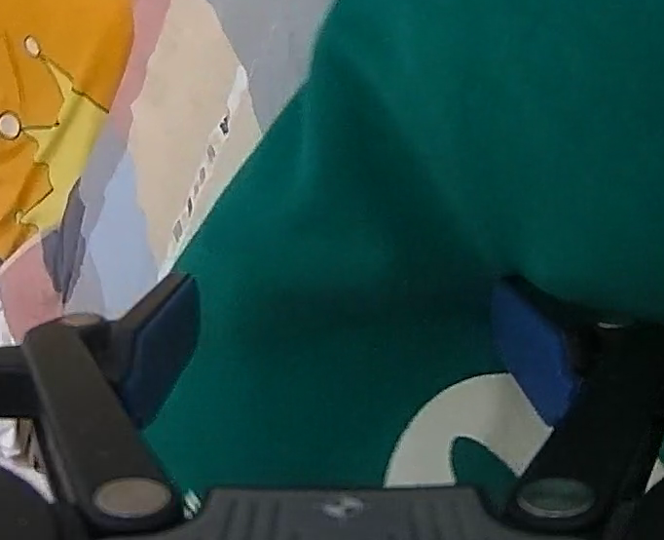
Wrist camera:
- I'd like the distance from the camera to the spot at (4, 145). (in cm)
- ~110.4 cm
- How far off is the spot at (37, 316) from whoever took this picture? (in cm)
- ~108.0 cm
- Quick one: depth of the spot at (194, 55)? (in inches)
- ~25.8 in
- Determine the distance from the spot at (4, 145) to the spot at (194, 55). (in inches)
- ~24.0 in
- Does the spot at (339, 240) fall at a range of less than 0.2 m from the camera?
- yes
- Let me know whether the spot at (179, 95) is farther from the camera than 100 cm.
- no
